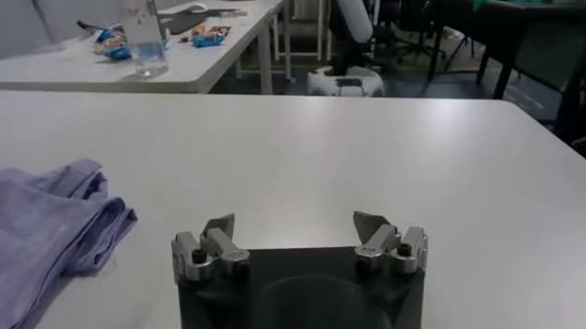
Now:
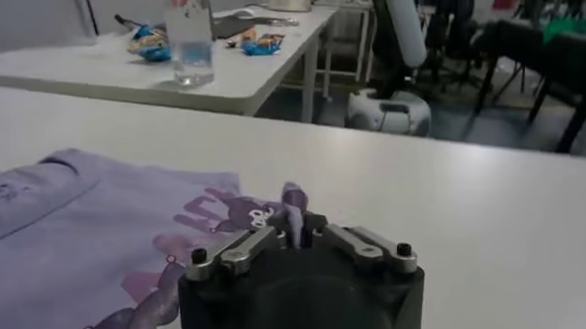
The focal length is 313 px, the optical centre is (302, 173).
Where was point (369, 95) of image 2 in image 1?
[326, 72]
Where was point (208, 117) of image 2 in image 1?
[164, 97]
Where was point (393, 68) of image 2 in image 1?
[345, 44]
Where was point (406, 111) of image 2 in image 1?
[360, 84]
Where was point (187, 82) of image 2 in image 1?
[147, 73]
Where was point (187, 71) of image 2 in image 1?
[146, 65]
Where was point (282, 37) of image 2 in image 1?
[228, 28]
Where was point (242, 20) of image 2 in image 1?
[195, 14]
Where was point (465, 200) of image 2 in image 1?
[327, 128]
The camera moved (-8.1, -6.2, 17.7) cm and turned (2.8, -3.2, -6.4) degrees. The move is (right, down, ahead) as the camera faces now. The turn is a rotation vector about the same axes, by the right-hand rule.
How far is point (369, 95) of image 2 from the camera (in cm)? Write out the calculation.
In image 1: (326, 72)
Lens distortion: small
Without the rotation = (326, 72) rotated by (-2.8, 3.2, 6.4) degrees = (353, 92)
Shift in x = 353 − 369 = -16 px
Pixels from centre = 353 − 302 = 51 px
Depth = (focal length × move right − pixels from centre × move ahead) / shift = (313 × (-8.1) − 51 × 17.7) / (-16) = (-2535.3 − 902.7) / (-16) = -3438 / (-16) = 214.9 cm
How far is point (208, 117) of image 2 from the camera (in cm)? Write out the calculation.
In image 1: (164, 97)
Lens distortion: small
Without the rotation = (164, 97) rotated by (-2.8, 3.2, 6.4) degrees = (194, 101)
Shift in y = 101 − 117 = -16 px
Pixels from centre = 101 − 173 = -72 px
Depth = (focal length × move down − pixels from centre × move ahead) / shift = (313 × (-6.2) − (-72) × 17.7) / (-16) = (-1940.6 − (-1274.4)) / (-16) = -666.2 / (-16) = 41.6 cm
